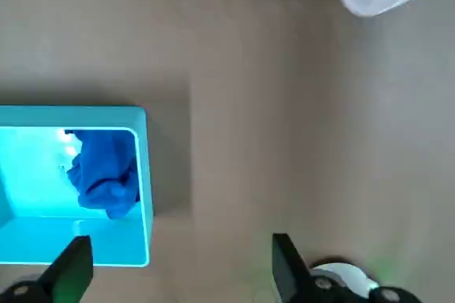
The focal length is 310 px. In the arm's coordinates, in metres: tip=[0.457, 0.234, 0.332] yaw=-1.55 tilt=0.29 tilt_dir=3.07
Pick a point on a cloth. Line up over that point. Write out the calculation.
Cloth: at (102, 173)
Where the gripper would land: (202, 78)
Offset right in the picture ~ -0.148 m
Offset up in the picture ~ -0.128 m
Picture right, in the arm's axes = (cos(yaw), sin(yaw)) = (cos(-1.55), sin(-1.55)) = (0.021, -1.000)
Picture up, in the arm's axes = (-sin(yaw), cos(yaw)) = (1.000, 0.021)
Move = offset right * picture right + offset up * picture up = -0.148 * (0.021, -1.000) + (-0.128) * (1.000, 0.021) = (-0.131, 0.145) m
New position = tip + move = (0.457, 0.234) + (-0.131, 0.145) = (0.326, 0.379) m
Distance to move = sqrt((-0.131)**2 + 0.145**2) = 0.195 m
Lined up before the move (within 0.02 m)? 0.195 >= 0.02, so no
